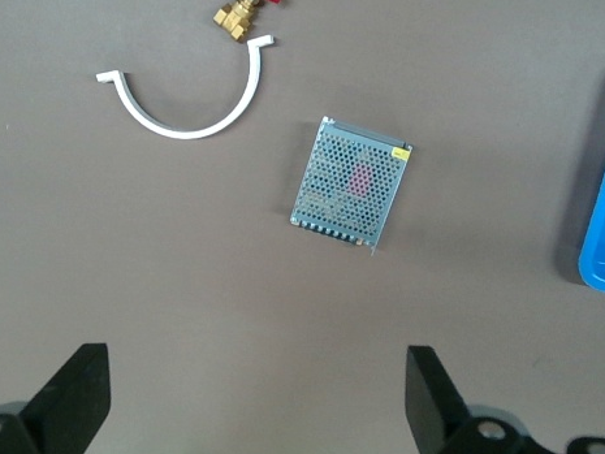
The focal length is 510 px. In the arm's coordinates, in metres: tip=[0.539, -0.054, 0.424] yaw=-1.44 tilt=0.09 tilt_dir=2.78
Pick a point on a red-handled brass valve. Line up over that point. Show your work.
Red-handled brass valve: at (234, 17)
Spot straight below the gripper: (296, 173)
Error right in the image ~ -0.062 m
Error up in the image ~ 0.173 m
Image right, in the arm's axes = (cos(yaw), sin(yaw)) = (cos(-1.44), sin(-1.44)) = (0.130, -0.991)
Image up, in the arm's axes = (-sin(yaw), cos(yaw)) = (0.991, 0.130)
Move = error right * image right + error up * image up = -0.062 * (0.130, -0.991) + 0.173 * (0.991, 0.130) = (0.163, 0.084) m
Goal = tip + move = (0.539, -0.054) + (0.163, 0.084) = (0.702, 0.030) m
Length of the move = sqrt(0.163**2 + 0.084**2) = 0.183 m
Lined up already (within 0.02 m)? 0.183 >= 0.02, so no
